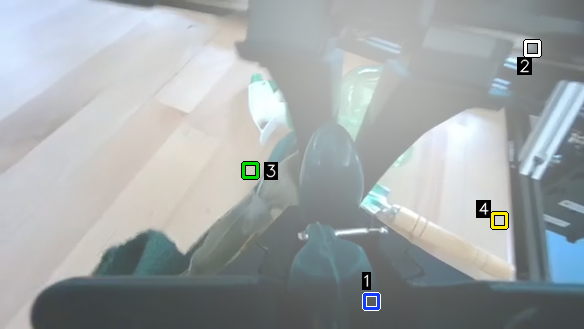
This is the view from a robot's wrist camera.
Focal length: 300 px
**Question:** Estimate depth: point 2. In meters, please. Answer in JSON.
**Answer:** {"estimate_m": 0.084}

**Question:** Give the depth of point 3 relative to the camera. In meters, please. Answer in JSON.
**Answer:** {"estimate_m": 0.270}

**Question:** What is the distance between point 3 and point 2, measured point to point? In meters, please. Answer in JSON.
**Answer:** {"estimate_m": 0.219}

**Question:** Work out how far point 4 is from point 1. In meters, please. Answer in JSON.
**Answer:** {"estimate_m": 0.273}

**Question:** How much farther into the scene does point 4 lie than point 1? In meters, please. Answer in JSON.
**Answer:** {"estimate_m": 0.209}

